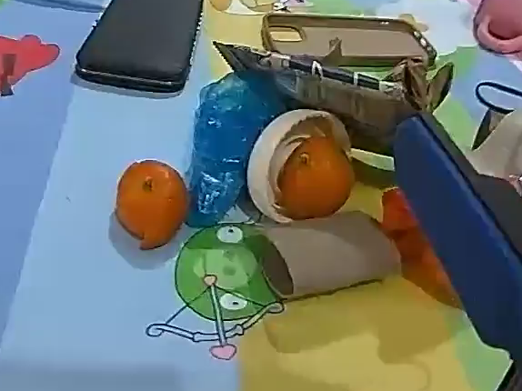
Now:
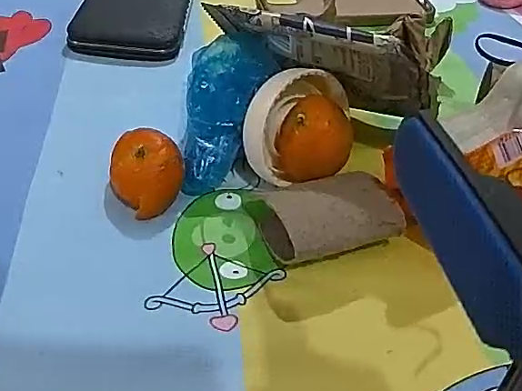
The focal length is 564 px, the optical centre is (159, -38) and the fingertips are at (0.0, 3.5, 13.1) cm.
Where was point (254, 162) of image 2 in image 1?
[257, 198]
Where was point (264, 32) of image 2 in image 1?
[272, 72]
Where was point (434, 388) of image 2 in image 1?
out of view
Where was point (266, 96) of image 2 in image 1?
[272, 135]
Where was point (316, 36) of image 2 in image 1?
[324, 80]
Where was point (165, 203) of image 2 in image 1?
[169, 234]
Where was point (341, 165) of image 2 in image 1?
[341, 203]
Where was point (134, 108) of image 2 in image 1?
[140, 139]
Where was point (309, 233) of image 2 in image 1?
[308, 269]
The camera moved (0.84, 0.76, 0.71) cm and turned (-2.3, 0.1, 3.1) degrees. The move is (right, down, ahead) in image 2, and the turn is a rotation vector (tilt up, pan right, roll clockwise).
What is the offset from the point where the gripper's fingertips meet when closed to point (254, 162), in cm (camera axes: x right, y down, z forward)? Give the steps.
Same point in image 1: (257, 198)
Lens distortion: too large to triangulate
Estimated depth ≈ 25.0 cm
Right of the camera ≈ 4.4 cm
Down from the camera ≈ 9.4 cm
Offset = (right, down, depth) − fingertips = (4.4, 9.4, 25.0) − (0.0, 3.5, 13.1) = (4.4, 5.9, 11.9) cm
Between the fingers? no
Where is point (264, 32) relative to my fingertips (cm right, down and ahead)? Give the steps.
Same point in image 1: (272, 72)
Lens distortion: too large to triangulate
Estimated depth ≈ 27.7 cm
Right of the camera = (x − centre x) × depth / focal length = (264 − 159) × 27.7 / 564 = 5.2 cm
Down from the camera = (y − centre y) × depth / focal length = (32 − (-38)) × 27.7 / 564 = 3.4 cm
Offset = (right, down, depth) − fingertips = (5.2, 3.4, 27.7) − (0.0, 3.5, 13.1) = (5.2, -0.1, 14.6) cm
Between the fingers? no
